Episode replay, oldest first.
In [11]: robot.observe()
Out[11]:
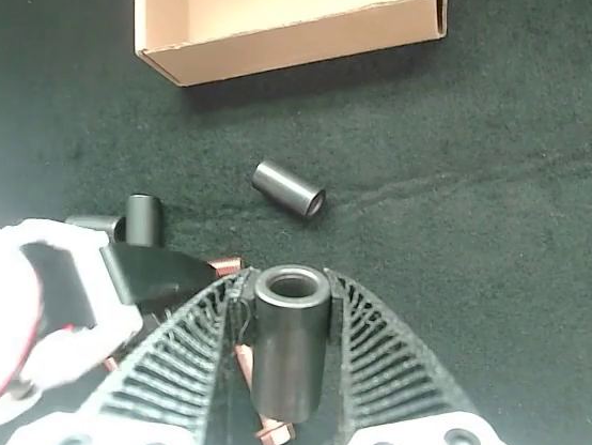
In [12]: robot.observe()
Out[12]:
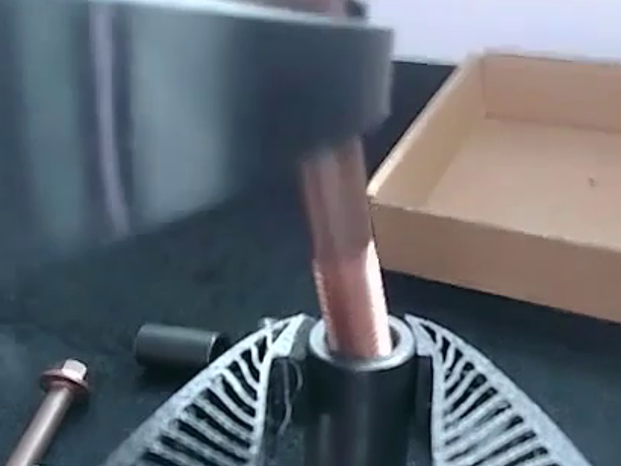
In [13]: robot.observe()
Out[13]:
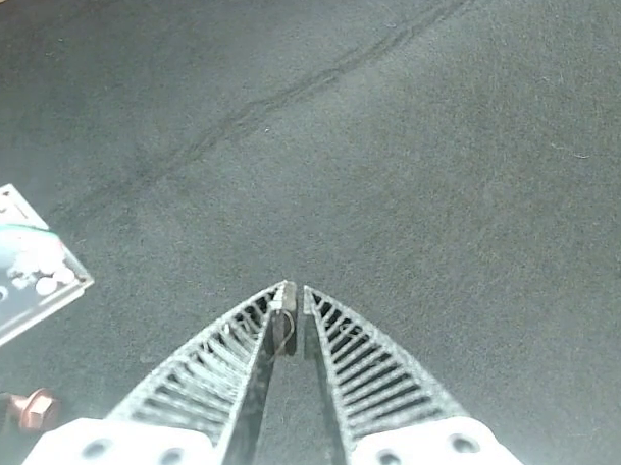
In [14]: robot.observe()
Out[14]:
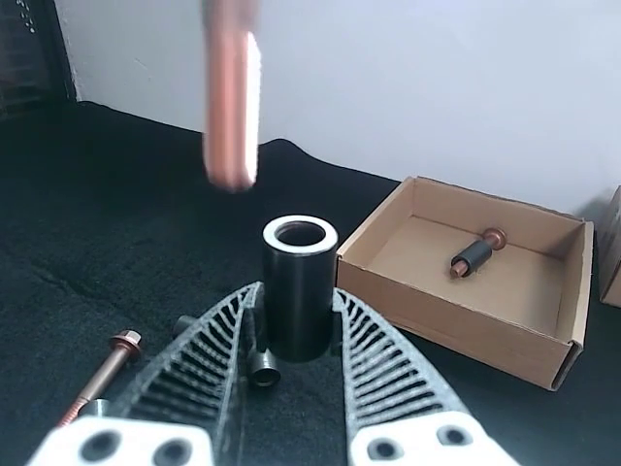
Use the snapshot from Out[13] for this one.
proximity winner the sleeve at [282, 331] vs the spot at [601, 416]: sleeve at [282, 331]
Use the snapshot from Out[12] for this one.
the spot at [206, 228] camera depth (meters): 0.363
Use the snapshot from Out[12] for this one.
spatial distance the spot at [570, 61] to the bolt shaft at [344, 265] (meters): 0.308
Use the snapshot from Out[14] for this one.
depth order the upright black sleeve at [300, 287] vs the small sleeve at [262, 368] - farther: small sleeve
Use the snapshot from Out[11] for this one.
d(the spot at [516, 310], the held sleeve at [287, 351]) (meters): 0.140
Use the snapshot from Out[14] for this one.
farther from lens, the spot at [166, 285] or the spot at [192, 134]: spot at [192, 134]
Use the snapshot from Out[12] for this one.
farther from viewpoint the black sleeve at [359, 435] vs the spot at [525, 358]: spot at [525, 358]
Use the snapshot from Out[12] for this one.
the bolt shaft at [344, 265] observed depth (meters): 0.110
